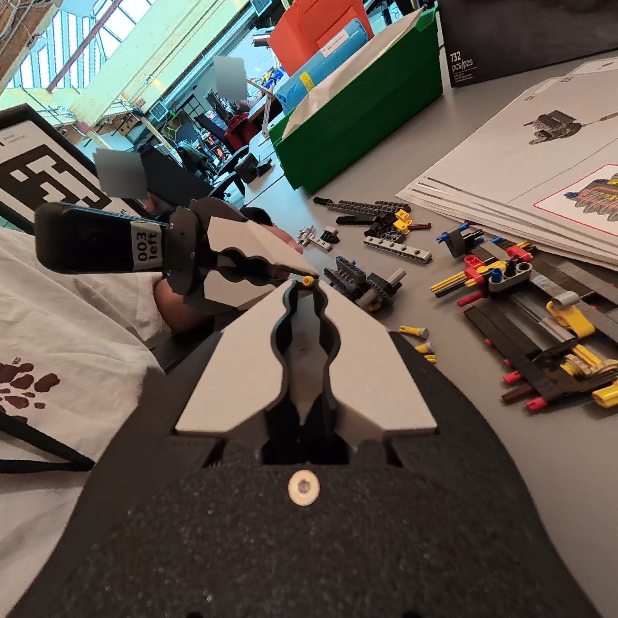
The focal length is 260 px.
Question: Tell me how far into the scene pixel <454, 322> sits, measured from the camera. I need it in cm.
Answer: Roughly 18 centimetres from the viewpoint.

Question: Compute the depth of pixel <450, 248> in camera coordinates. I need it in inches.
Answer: Maybe 8 inches.

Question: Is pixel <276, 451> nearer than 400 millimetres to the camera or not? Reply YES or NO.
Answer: YES

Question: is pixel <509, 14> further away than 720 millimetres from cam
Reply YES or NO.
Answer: NO

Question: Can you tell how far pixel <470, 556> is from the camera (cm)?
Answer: About 4 centimetres.

